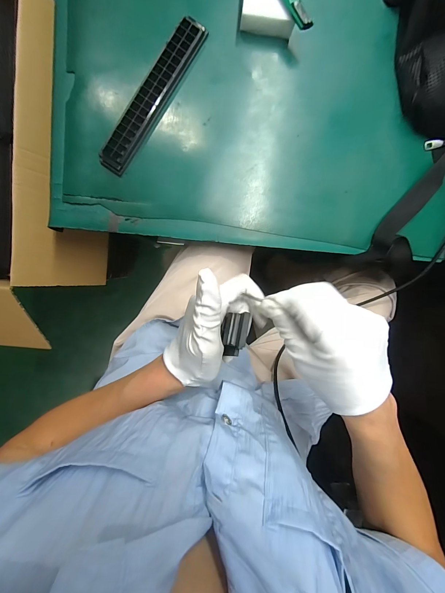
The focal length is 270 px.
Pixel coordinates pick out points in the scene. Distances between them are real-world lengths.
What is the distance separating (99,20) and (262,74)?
0.808 ft

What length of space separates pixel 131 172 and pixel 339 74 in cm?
34.2

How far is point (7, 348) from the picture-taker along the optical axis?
3.741 ft

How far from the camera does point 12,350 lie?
1145 mm

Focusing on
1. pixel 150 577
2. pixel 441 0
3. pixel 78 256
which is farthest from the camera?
pixel 78 256

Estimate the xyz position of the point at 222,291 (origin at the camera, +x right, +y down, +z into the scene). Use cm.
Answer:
(0.0, -0.4, 24.9)

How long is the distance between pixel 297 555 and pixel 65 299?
1056mm

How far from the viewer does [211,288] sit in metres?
0.210

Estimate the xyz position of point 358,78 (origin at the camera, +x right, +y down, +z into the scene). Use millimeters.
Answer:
(203, -325, 408)

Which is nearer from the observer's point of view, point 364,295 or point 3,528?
point 3,528

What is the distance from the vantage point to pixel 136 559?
0.136 metres

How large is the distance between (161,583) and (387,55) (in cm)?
63.3

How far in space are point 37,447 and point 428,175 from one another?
612mm

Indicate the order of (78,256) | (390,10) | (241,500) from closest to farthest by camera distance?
(241,500) < (390,10) < (78,256)

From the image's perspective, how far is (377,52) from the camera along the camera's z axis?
0.404m

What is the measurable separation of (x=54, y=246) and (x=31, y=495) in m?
0.451

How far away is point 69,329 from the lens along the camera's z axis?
109.2 centimetres

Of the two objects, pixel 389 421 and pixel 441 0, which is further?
pixel 441 0

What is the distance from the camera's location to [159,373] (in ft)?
0.909

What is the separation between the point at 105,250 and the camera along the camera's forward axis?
624 millimetres

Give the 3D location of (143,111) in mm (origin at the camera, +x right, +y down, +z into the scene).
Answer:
(-110, -257, 379)

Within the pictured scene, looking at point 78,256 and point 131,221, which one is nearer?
point 131,221

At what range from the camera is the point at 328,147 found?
1.476 ft
